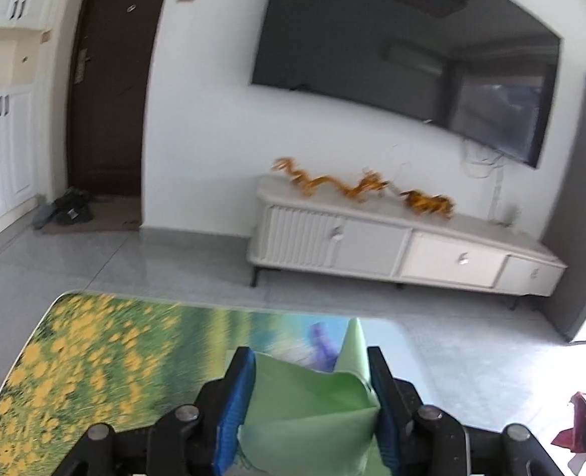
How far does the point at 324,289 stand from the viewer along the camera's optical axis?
4.495ft

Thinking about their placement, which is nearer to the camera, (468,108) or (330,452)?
(330,452)

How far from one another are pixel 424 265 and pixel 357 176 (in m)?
0.507

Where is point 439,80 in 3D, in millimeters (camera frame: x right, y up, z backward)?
(637, 727, -1145)

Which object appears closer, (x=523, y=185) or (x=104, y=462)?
(x=104, y=462)

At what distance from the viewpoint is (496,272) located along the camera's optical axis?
1.321 m

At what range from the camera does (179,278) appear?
1268 mm

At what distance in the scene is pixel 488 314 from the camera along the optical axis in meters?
1.386

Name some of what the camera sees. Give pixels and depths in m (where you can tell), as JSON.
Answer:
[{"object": "crumpled green paper", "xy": [308, 417]}, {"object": "dark door", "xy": [112, 71], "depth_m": 1.618}, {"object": "purple paper", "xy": [323, 342], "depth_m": 0.356}]

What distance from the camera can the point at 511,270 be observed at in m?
1.316

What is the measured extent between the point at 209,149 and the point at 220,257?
0.518 m

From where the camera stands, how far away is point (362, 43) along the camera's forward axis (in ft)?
3.537

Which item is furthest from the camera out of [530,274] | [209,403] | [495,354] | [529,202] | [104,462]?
[529,202]

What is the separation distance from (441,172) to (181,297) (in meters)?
1.332

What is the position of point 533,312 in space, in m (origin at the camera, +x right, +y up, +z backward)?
(1.536, -0.429, -1.485)

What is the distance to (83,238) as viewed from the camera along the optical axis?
1430mm

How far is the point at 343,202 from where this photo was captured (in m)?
1.221

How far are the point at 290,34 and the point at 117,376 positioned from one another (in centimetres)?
125.6
